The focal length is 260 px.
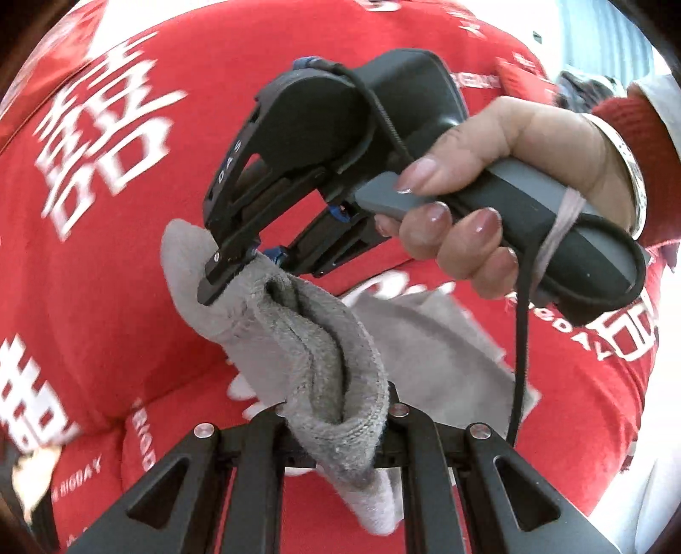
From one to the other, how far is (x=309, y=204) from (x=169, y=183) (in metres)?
0.19

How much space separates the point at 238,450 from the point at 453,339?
0.30 meters

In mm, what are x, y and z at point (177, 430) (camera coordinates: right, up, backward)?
(-251, -217, -308)

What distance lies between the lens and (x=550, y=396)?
23.0cm

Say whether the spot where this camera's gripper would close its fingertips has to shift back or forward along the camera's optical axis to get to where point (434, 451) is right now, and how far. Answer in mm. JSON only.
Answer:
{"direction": "back", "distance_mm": 70}

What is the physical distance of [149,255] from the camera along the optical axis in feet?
0.89

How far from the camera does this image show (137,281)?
0.891 feet

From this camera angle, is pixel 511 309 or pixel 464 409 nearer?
pixel 464 409

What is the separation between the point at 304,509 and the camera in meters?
0.21

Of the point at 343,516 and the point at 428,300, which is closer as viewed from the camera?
the point at 343,516

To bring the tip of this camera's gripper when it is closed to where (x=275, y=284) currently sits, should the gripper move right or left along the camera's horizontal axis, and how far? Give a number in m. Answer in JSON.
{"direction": "left", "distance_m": 0.033}

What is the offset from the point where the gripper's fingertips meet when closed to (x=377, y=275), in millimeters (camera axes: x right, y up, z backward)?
(66, 59, -325)

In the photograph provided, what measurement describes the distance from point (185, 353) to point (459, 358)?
15.54 inches

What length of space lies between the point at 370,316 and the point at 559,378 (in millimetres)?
288

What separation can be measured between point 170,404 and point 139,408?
92 mm

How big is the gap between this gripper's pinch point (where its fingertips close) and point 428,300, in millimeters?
267

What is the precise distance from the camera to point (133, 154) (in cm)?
21.5

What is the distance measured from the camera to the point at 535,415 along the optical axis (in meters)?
0.22

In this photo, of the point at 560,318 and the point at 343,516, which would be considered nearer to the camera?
the point at 343,516

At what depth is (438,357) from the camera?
308 millimetres

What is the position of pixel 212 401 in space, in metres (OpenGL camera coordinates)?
(-0.192, -0.169, -0.338)

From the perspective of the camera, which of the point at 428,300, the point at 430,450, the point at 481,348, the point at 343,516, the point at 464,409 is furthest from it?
the point at 428,300

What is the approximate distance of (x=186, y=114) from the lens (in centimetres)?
22.5

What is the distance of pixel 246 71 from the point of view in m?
0.23

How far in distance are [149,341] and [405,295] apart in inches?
15.54

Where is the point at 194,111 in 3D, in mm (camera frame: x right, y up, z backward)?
(-175, 215, -228)

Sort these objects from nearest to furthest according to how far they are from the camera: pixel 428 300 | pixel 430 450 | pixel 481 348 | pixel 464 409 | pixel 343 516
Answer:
pixel 430 450
pixel 343 516
pixel 464 409
pixel 481 348
pixel 428 300
